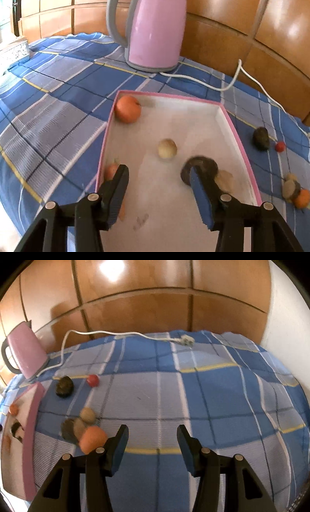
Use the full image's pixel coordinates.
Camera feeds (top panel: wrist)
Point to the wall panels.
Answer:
(269, 7)

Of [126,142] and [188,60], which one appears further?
[188,60]

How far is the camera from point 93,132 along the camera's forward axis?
0.695 ft

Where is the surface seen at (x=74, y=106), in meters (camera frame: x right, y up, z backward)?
(-0.146, 0.036, -0.244)

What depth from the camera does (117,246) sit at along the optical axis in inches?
4.49

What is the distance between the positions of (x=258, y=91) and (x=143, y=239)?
53.1 cm

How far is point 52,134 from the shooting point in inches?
7.64

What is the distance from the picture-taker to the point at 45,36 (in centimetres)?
64.4

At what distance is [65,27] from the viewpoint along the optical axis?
1.860ft

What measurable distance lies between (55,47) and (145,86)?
1.557ft

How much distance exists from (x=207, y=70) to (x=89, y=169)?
417mm

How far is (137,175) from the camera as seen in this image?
0.17 metres

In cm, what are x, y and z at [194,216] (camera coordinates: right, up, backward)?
(4.6, -10.6, -14.9)

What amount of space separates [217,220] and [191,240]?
0.11m

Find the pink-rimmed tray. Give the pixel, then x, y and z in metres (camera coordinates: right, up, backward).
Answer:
(225,143), at (0.117, -0.029, -0.231)

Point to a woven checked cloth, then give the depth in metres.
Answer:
(44, 114), 0.219 metres

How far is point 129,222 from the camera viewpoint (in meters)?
0.14

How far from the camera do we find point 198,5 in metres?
0.35

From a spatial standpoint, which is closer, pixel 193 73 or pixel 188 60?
pixel 193 73

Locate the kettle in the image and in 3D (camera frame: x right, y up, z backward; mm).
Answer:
(157, 23), at (4, 224, -275)

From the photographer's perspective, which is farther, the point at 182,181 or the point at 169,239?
the point at 182,181
